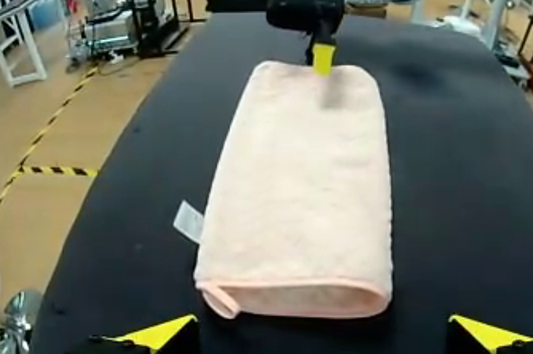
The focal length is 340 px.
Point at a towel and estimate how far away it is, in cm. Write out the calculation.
Position in the image: (304, 198)
Opposite edges: (211, 188), (390, 188)
Apparent size = 390 − 211 = 179 px
Actual size ≈ 17.5 cm
Distance from the camera = focal length × actual size ÷ apparent size = 340 × 17.5 ÷ 179 = 33.2 cm
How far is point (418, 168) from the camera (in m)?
0.404
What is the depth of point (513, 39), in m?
2.354
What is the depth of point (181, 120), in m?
0.442
